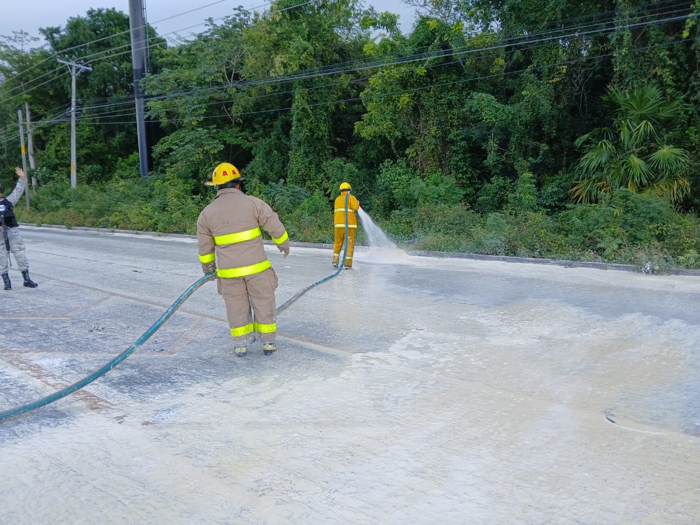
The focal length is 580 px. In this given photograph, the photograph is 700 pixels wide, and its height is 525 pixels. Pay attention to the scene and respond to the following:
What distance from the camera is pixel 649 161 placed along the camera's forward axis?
559 inches

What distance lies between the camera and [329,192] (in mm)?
23293

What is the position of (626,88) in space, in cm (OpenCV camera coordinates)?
(718, -451, 1514)

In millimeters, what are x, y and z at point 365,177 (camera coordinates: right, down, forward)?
(628, -3366, 23182)

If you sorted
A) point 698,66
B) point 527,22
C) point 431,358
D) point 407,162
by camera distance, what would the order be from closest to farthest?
1. point 431,358
2. point 698,66
3. point 527,22
4. point 407,162

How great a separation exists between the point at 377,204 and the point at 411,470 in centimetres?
1764

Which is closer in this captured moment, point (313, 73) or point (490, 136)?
point (490, 136)

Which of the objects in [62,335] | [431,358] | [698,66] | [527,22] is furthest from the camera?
[527,22]

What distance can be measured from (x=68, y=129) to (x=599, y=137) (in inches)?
1296

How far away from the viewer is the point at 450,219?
14830 millimetres

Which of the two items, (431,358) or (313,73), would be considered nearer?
(431,358)

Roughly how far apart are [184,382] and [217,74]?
77.6 feet

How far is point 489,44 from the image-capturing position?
1840cm

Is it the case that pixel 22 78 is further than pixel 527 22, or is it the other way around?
pixel 22 78

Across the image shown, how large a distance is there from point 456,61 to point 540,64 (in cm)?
289

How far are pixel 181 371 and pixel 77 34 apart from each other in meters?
38.5

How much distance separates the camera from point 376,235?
15643 mm

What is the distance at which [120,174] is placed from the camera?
112ft

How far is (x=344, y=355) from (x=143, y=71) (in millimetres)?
26583

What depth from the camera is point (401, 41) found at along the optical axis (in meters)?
19.5

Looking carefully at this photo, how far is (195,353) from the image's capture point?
5.97 m

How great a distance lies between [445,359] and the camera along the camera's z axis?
5.46 m

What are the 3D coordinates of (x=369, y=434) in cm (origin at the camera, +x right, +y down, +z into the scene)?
(13, 116, 392)
